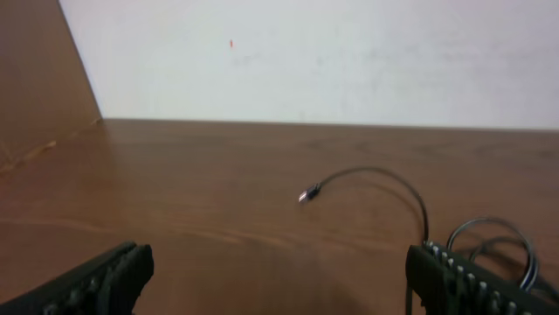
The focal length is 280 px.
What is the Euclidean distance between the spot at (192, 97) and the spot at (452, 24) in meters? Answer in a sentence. A string stretched from the spot at (192, 97) to the spot at (452, 24) would measure 0.527 meters.
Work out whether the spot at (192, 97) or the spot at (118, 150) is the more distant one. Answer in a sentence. In terms of distance to the camera, between the spot at (192, 97) and the spot at (118, 150) the larger belongs to the spot at (192, 97).
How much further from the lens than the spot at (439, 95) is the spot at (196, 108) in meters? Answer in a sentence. Measured from the camera, the spot at (196, 108) sits behind the spot at (439, 95) by 0.088 meters.
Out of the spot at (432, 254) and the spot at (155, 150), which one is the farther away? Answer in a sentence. Of the spot at (432, 254) and the spot at (155, 150), the one with the larger depth is the spot at (155, 150).
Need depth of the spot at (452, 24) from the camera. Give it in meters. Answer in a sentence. The camera is separated from the spot at (452, 24) by 0.493 meters.
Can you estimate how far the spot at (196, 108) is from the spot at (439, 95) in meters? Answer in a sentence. The direct distance between the spot at (439, 95) and the spot at (196, 108) works out to 0.512 meters.
